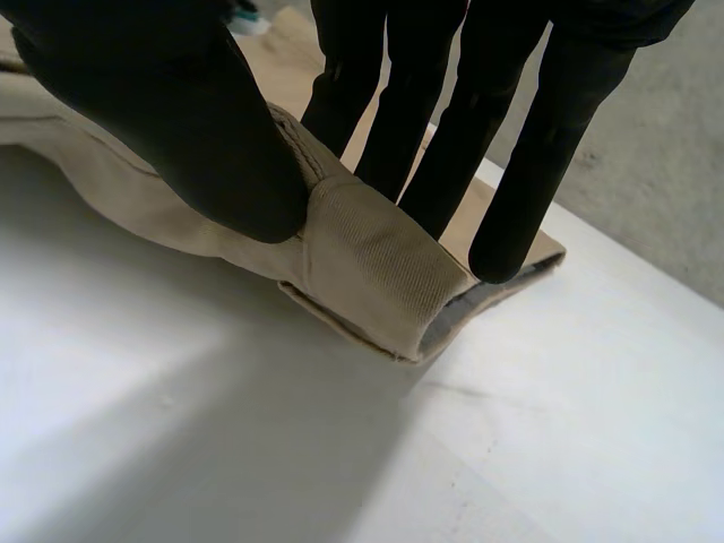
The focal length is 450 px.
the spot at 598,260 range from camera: 0.51 m.
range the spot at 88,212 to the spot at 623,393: 0.34 m.
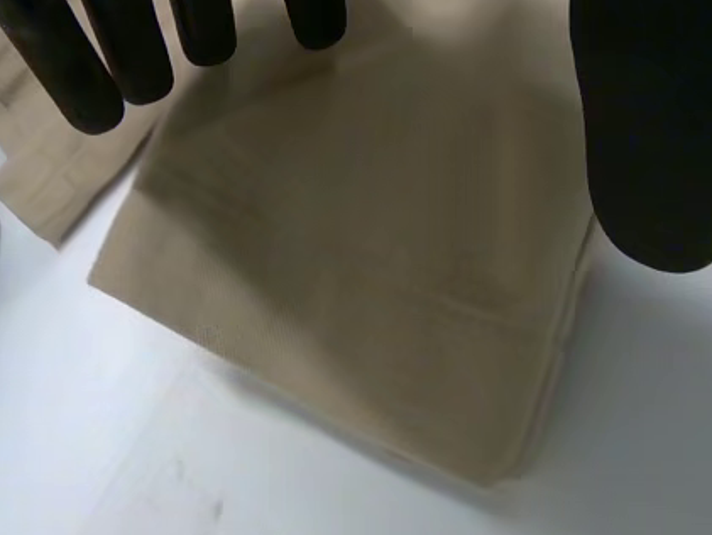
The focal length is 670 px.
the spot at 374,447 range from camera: 0.18 m.
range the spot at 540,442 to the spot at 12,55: 0.42 m.
